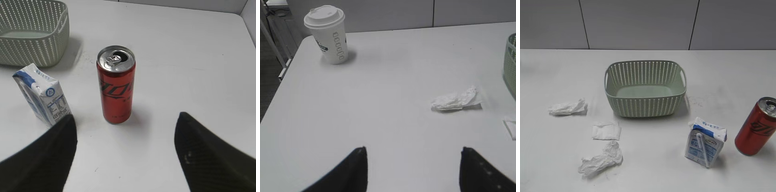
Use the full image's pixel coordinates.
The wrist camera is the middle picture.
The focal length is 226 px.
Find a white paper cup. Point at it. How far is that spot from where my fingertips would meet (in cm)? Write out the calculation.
Where the fingertips would meet: at (413, 165), depth ~ 12.0 cm
White paper cup: at (326, 34), depth ~ 51.7 cm
Forward = object depth - fingertip depth = 51.7 - 12.0 = 39.7 cm
Right of the fingertips ~ -18.9 cm
Down from the fingertips ~ -19.0 cm
Straight-line distance = sqrt(forward**2 + right**2 + down**2) = sqrt(39.7**2 + (-18.9)**2 + (-19.0)**2) = 47.9 cm
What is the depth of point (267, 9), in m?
1.595
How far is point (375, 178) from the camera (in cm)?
36.7
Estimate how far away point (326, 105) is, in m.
0.485
